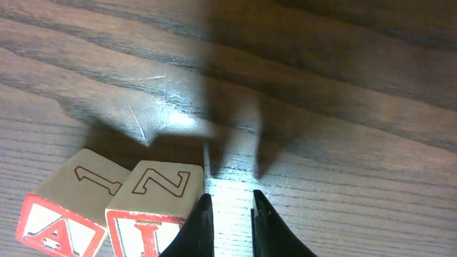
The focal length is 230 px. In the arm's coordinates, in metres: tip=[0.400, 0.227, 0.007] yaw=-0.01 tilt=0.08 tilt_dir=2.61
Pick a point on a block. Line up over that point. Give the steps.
Block: at (62, 228)
Where the gripper would land: (228, 190)
Gap right in the picture ≈ -0.062 m
Gap up in the picture ≈ -0.002 m
Picture right, in the arm's axes = (cos(yaw), sin(yaw)) = (cos(-0.01), sin(-0.01)) = (1.000, -0.010)
Picture up, in the arm's axes = (-sin(yaw), cos(yaw)) = (0.010, 1.000)
Move = gap right * picture right + gap up * picture up = -0.062 * (1.000, -0.010) + (-0.002) * (0.010, 1.000) = (-0.062, -0.001) m
New position = tip + move = (0.400, 0.227) + (-0.062, -0.001) = (0.338, 0.226) m
Distance to move = sqrt((-0.062)^2 + (-0.001)^2) = 0.062 m
Lined up before moving (within 0.02 m)? 0.062 >= 0.02, so no
